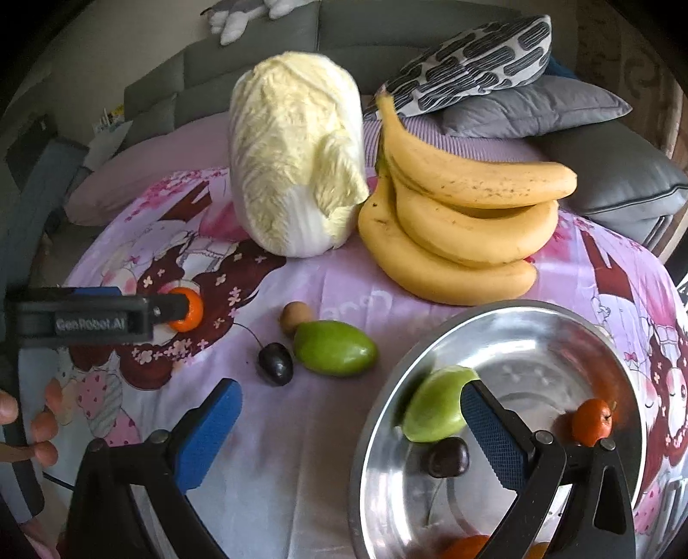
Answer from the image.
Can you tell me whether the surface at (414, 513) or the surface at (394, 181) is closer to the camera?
the surface at (414, 513)

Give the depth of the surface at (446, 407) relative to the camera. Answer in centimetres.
about 13.1 cm

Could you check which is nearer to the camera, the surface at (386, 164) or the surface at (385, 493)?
the surface at (385, 493)

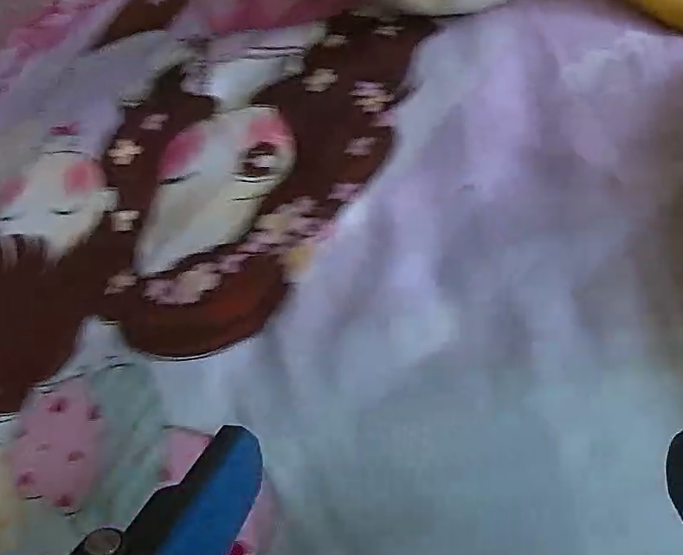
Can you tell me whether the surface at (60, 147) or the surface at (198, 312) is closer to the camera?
the surface at (198, 312)

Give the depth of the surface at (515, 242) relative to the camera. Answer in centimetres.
about 18.3 cm

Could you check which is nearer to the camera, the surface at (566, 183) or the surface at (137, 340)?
the surface at (566, 183)

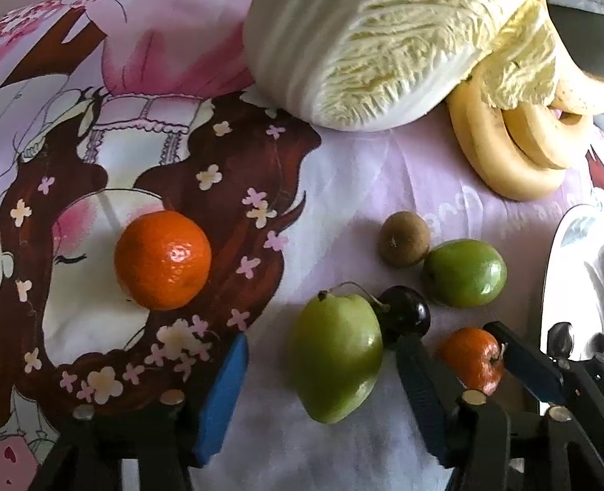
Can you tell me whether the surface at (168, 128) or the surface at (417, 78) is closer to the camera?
the surface at (417, 78)

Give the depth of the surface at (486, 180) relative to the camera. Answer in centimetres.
about 17.9 cm

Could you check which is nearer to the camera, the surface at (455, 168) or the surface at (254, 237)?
the surface at (254, 237)

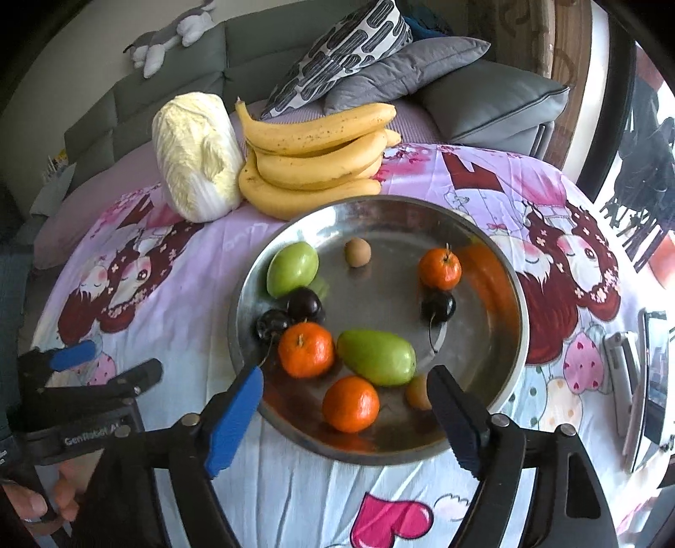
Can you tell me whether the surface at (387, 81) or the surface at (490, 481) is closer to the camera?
the surface at (490, 481)

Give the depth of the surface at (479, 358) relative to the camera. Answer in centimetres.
about 18.0 cm

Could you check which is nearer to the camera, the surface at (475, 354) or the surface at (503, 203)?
the surface at (475, 354)

